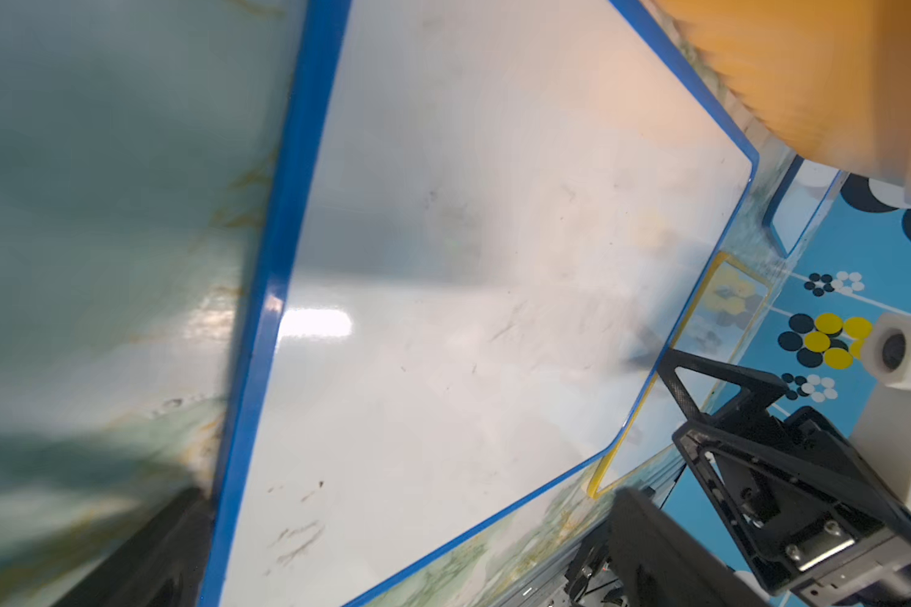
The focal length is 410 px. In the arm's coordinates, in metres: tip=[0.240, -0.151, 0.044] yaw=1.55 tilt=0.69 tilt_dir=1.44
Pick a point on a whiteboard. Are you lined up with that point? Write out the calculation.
Whiteboard: at (512, 181)
Going straight down, the gripper lands at: (325, 425)
Offset right in the image ≈ 0.067 m
Offset up in the image ≈ 0.053 m
Image right, in the arm's axes = (cos(yaw), sin(yaw)) = (cos(1.55), sin(1.55)) = (0.021, 1.000)
Image up, in the arm's axes = (-sin(yaw), cos(yaw)) = (-1.000, 0.021)
Move = offset right × image right + offset up × image up = 0.067 × (0.021, 1.000) + 0.053 × (-1.000, 0.021) = (-0.052, 0.068) m
New position = tip + move = (0.240, -0.151) + (-0.052, 0.068) = (0.188, -0.083) m
Length of the move = √((-0.052)² + 0.068²) = 0.086 m
Lined up (within 0.02 m)? 0.086 ≥ 0.02, so no
